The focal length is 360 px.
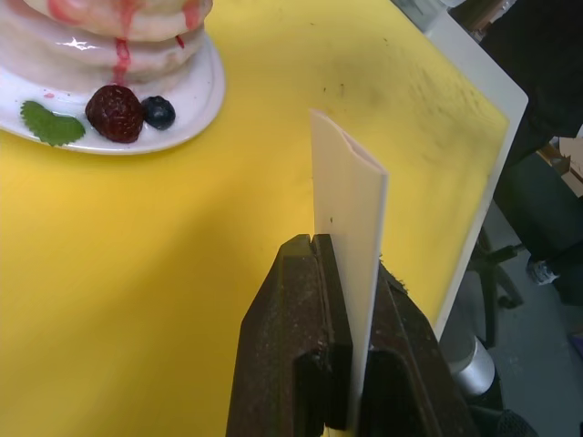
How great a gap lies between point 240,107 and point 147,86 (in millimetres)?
60

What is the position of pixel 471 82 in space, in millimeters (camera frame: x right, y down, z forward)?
(208, -157, 413)

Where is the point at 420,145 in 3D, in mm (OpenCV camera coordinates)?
(100, -57, 278)

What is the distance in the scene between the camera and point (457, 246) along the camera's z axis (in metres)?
0.241

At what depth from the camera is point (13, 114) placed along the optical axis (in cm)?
11.5

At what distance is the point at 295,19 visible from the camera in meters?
0.273

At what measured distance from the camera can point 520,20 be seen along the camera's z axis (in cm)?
84.6

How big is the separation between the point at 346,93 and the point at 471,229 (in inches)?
5.30

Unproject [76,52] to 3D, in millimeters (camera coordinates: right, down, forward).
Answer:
(-71, -55, 117)

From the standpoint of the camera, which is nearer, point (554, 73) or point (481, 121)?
point (481, 121)

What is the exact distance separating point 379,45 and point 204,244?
0.917ft

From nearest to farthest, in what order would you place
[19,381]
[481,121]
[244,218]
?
[19,381], [244,218], [481,121]

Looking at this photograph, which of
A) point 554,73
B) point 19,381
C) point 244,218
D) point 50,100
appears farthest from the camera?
point 554,73

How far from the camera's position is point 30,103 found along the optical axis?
0.384ft

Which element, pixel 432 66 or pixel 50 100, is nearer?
pixel 50 100

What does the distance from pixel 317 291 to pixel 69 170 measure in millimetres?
111

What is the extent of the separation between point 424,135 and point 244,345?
271mm

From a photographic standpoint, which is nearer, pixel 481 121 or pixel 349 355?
pixel 349 355

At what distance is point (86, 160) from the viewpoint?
0.442 ft

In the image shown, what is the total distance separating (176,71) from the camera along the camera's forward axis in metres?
0.152

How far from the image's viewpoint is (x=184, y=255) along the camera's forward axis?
135 millimetres

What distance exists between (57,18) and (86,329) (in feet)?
0.310

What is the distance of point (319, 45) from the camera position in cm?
27.2
